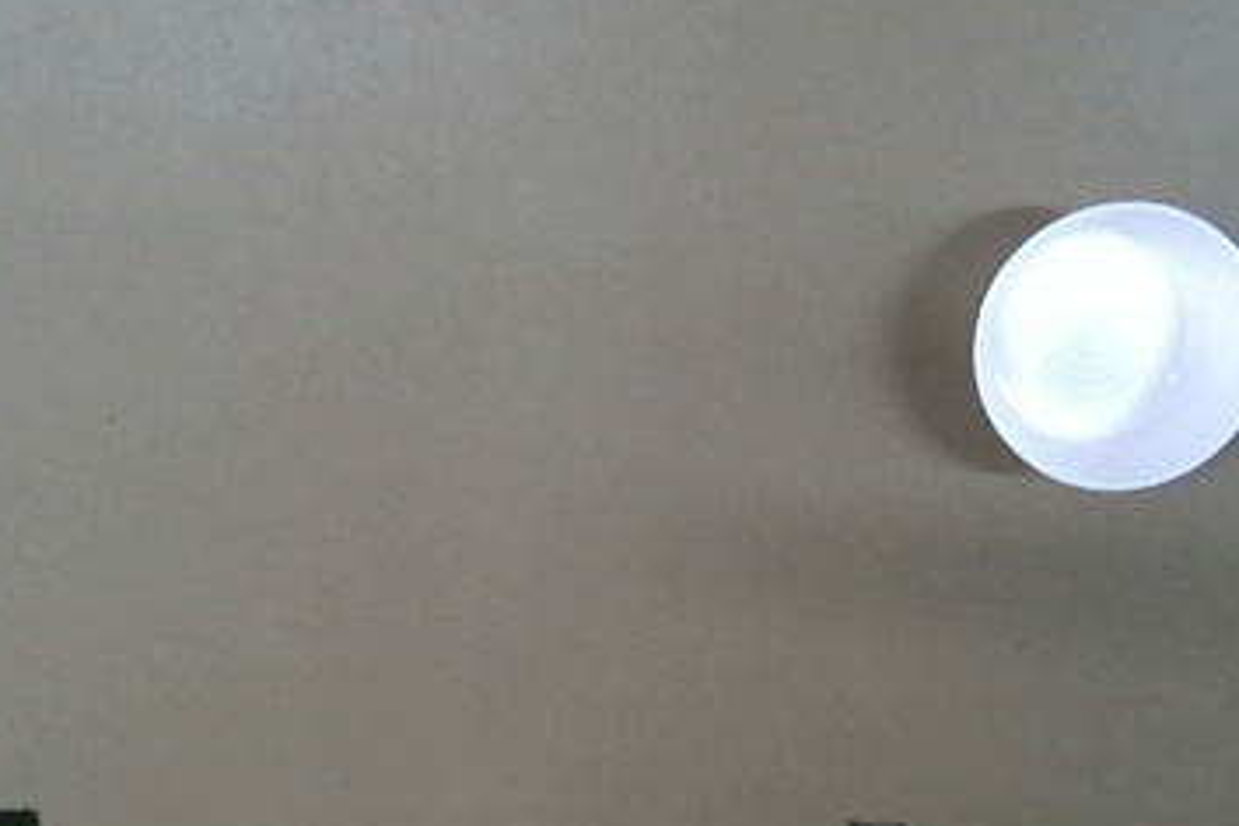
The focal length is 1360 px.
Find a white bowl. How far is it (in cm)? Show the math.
Position in the image: (1128, 320)
Opposite edges: (1121, 204), (1121, 488)
Size in pixels = 488 - 204 = 284 px
Real size ≈ 12.0 cm
Depth = focal length · real size / size in pixels = 1360 · 12.0 / 284 = 57.5 cm
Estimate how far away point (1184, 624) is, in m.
0.617
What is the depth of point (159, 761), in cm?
67.1
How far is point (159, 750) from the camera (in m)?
0.670
